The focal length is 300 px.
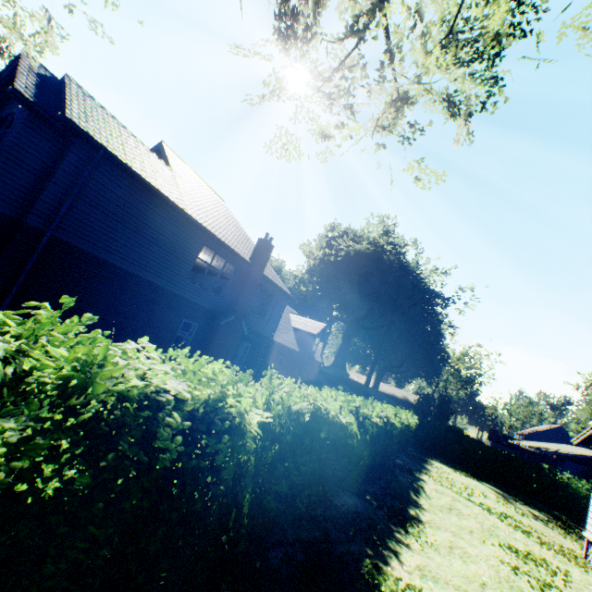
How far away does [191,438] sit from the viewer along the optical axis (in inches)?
120

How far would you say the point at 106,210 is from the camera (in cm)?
1080

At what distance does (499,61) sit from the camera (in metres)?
5.38

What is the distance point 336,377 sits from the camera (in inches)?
1633

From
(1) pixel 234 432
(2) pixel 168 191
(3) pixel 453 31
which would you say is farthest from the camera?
(2) pixel 168 191

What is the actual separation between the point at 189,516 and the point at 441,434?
27351mm

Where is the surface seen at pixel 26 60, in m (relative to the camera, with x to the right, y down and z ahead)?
(-8.80, -7.69, 9.66)

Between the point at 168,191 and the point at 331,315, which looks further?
the point at 331,315

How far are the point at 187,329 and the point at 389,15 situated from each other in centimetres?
1435

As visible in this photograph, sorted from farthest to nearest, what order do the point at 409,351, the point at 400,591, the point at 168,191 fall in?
1. the point at 409,351
2. the point at 168,191
3. the point at 400,591

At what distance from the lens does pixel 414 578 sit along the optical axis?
5.46m

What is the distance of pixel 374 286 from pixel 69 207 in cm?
4362

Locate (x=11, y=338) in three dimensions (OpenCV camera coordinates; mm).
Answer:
(-2138, 316, 2225)

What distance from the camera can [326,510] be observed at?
6551 mm

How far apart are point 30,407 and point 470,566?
10111 mm

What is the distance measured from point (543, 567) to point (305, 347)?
1992 cm

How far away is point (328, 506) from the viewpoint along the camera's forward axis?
6.90 metres

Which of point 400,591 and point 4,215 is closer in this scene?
point 400,591

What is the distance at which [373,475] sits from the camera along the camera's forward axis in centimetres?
1092

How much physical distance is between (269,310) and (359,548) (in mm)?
17460

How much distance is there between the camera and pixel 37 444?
1.96 meters

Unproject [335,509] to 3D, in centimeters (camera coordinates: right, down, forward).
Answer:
(92, 498, 691)

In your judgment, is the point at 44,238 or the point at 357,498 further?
the point at 44,238
